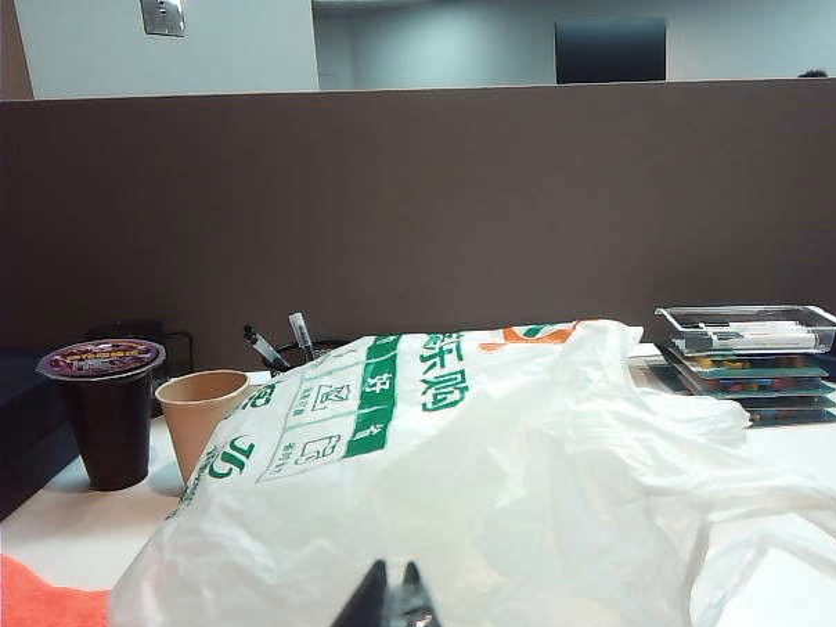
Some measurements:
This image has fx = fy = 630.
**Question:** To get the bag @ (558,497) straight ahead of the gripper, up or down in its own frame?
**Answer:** Move down.

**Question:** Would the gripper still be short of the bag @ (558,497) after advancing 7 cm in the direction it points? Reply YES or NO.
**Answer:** YES.

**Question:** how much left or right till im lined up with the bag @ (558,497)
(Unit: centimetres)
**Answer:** Maybe 5.3 cm right.

